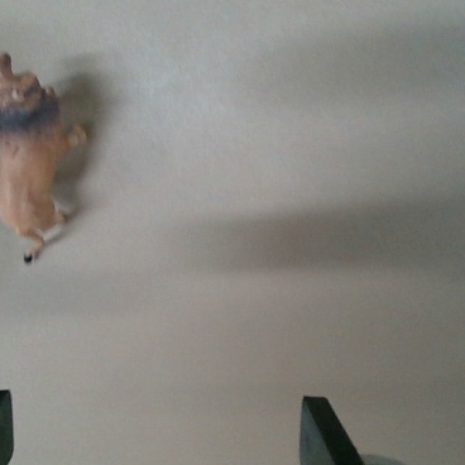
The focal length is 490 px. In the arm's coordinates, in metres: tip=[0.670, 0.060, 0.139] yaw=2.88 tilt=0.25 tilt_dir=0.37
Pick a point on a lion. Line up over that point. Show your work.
Lion: at (20, 110)
Spot straight below the gripper: (220, 284)
Offset right in the image ≈ -0.079 m
Offset up in the image ≈ 0.106 m
Image right, in the arm's axes = (cos(yaw), sin(yaw)) = (cos(2.88), sin(2.88)) = (-0.966, 0.259)
Image up, in the arm's axes = (-sin(yaw), cos(yaw)) = (-0.259, -0.966)
Move = offset right · image right + offset up · image up = -0.079 · (-0.966, 0.259) + 0.106 · (-0.259, -0.966) = (0.049, -0.123) m
Target = tip + move = (0.670, 0.060) + (0.049, -0.123) = (0.719, -0.063) m
Length of the move = √(0.049² + (-0.123)²) = 0.132 m
Lined up before the move (within 0.02 m)? 0.132 ≥ 0.02, so no
